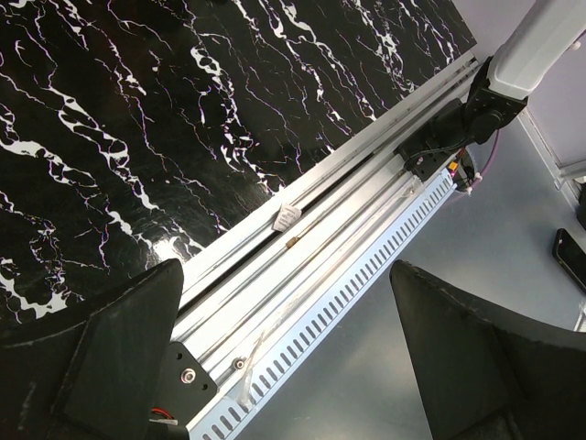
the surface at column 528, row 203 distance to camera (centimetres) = 69.2
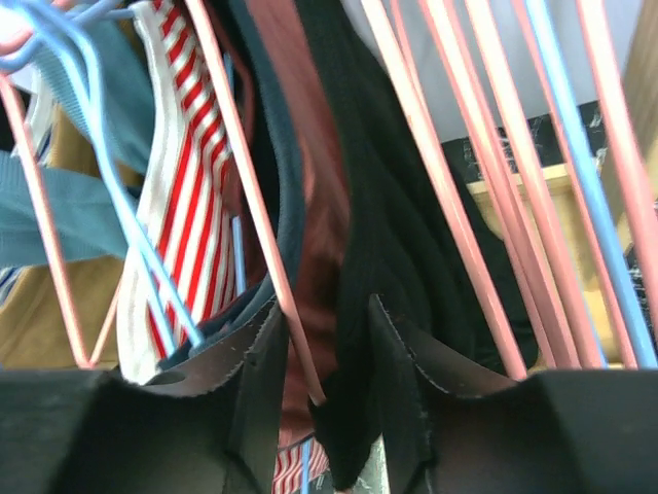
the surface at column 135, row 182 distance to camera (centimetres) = 24.0
